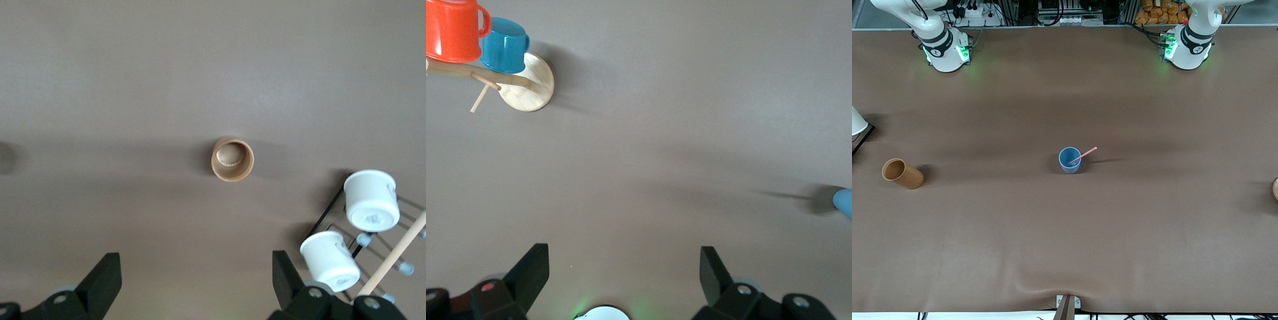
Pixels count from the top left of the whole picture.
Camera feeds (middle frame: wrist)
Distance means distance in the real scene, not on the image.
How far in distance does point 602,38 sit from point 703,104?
0.891ft

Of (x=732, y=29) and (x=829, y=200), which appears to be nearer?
(x=732, y=29)

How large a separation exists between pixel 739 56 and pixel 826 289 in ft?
2.185

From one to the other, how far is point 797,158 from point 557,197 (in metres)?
0.605

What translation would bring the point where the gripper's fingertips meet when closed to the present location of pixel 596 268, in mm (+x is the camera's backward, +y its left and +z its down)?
(-533, 112, 225)

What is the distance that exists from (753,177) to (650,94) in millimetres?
324

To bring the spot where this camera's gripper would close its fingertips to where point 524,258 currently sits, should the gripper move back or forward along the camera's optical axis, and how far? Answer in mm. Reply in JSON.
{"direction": "back", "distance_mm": 34}

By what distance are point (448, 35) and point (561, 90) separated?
0.961 feet

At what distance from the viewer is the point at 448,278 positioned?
707mm

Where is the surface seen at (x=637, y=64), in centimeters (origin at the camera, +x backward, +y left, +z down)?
(-58.1, 0.7, -22.2)

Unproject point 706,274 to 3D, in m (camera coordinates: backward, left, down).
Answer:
(-0.136, -0.035, 0.059)

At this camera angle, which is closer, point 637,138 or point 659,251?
point 637,138

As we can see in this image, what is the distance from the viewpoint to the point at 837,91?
590mm

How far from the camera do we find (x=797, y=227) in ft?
2.185

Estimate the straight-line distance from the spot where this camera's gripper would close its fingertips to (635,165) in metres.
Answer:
0.472

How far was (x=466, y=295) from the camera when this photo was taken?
0.355 ft

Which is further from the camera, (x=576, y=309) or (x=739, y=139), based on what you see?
(x=576, y=309)

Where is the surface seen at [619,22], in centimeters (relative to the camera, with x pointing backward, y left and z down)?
(-56.3, 4.8, -30.7)

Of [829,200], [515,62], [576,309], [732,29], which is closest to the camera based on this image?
[515,62]

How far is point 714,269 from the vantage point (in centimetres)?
12.4

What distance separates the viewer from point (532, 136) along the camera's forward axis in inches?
24.37

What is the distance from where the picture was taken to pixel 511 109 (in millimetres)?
605

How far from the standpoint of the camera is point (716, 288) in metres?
0.119

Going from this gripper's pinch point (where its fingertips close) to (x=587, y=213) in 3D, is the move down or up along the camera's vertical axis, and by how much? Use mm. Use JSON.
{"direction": "down", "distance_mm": 68}

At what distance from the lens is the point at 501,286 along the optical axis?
10.8cm

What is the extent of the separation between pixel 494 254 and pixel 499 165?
0.250m

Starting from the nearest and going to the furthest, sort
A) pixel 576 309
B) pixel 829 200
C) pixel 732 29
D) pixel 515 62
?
1. pixel 515 62
2. pixel 732 29
3. pixel 829 200
4. pixel 576 309
